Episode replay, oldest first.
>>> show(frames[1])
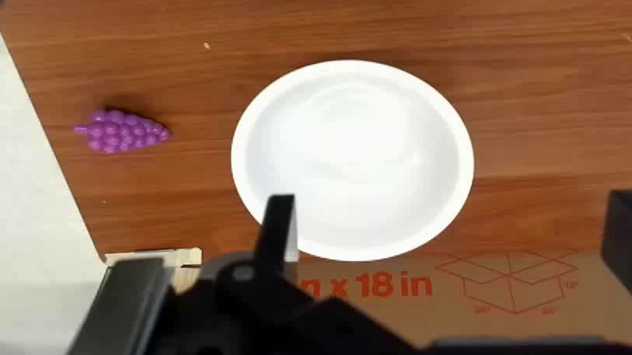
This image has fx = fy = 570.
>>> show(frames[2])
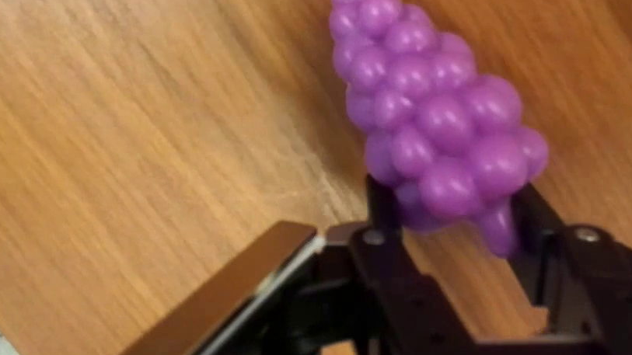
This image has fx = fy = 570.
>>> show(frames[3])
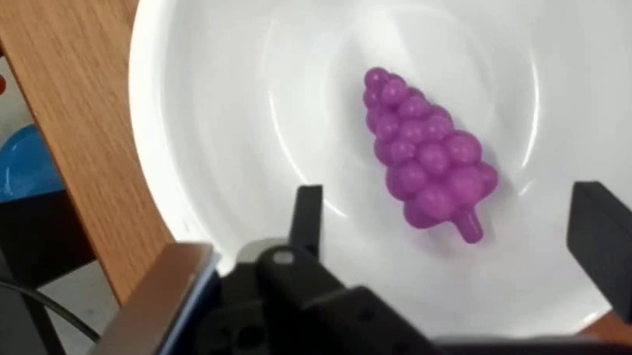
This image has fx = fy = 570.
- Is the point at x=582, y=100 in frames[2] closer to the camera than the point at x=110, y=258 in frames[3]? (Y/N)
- Y
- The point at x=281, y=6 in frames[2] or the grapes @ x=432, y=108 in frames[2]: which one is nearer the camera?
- the grapes @ x=432, y=108 in frames[2]
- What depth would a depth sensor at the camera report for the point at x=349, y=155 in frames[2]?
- 19.0 centimeters
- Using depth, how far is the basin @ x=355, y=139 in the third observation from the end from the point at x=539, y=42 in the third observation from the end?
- 19.0 centimeters
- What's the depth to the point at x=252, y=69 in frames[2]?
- 18.6 centimeters
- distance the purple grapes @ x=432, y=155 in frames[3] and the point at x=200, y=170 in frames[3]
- 9.3 centimeters
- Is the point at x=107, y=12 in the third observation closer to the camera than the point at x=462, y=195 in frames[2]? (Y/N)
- N
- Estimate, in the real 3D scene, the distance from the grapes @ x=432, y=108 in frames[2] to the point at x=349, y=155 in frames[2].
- 5.2 centimeters
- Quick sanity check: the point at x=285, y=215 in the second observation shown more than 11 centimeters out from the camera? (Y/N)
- Y
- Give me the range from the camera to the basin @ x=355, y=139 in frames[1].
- 55.3 centimeters
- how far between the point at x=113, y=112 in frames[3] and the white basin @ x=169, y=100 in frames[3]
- 8.7 centimeters
